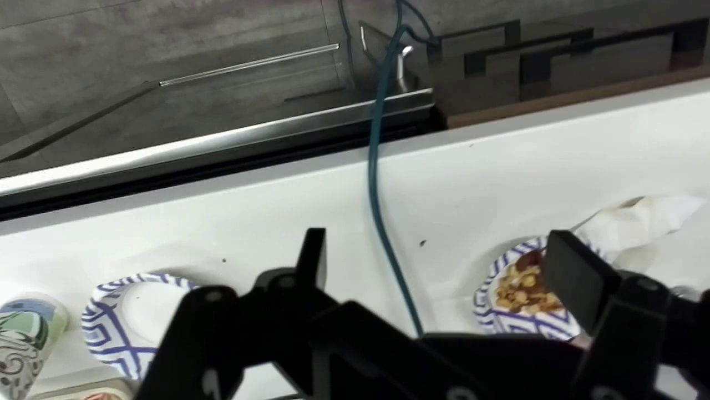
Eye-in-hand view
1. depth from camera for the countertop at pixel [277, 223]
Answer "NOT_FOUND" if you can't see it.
Approximately 411mm
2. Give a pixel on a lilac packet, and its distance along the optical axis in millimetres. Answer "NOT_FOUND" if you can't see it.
NOT_FOUND
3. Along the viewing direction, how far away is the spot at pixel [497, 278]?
Approximately 442mm
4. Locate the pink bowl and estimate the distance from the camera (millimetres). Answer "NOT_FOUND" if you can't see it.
NOT_FOUND
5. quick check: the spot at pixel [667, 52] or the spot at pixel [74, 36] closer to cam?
The spot at pixel [667, 52]
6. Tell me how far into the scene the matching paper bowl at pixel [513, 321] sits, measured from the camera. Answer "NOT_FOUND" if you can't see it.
Approximately 453mm
